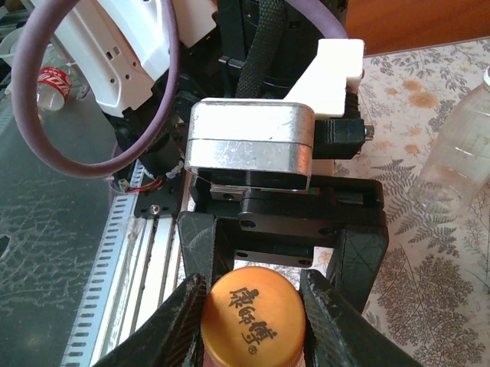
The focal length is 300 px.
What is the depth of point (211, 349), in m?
0.074
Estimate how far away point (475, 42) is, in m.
0.565
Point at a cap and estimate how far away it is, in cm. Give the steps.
Position in the image: (254, 319)
Endpoints: (202, 316), (305, 316)
Apparent size = 305 - 202 = 103 px
Actual size ≈ 2.7 cm
Depth = focal length · actual size / apparent size = 300 · 2.7 / 103 = 7.9 cm
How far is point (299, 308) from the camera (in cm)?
7.9
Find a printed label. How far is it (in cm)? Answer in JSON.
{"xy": [53, 76], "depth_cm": 64.9}
